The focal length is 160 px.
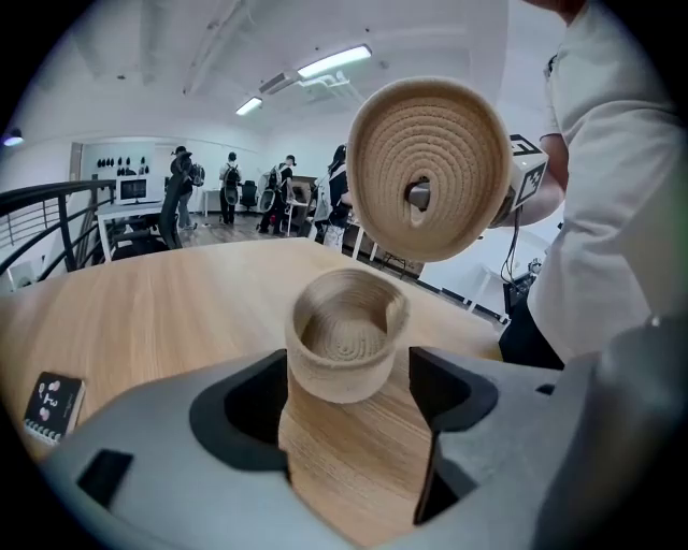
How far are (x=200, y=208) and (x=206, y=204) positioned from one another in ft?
0.92

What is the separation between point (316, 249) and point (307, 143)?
4264mm

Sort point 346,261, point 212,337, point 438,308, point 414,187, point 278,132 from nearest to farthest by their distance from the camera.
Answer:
point 414,187, point 212,337, point 438,308, point 346,261, point 278,132

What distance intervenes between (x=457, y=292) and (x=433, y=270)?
57.6 cm

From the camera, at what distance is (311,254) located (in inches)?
22.48

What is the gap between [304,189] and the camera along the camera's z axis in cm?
383.8

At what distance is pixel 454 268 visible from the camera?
7.929 feet

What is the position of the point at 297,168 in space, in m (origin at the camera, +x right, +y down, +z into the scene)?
(-1.325, -2.747, 3.762)

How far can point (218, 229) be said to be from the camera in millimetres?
2862

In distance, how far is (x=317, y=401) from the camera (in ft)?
0.48

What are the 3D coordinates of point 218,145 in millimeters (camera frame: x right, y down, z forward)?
(-3566, -3514, 3088)

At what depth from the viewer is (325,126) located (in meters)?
3.01

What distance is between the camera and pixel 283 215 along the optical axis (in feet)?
11.13

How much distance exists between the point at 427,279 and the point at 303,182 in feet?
12.12

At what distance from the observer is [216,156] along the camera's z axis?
3.21m

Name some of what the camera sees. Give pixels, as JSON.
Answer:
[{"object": "lid", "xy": [430, 165]}]

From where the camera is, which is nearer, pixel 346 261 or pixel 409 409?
pixel 409 409

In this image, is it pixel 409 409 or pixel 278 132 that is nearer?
pixel 409 409
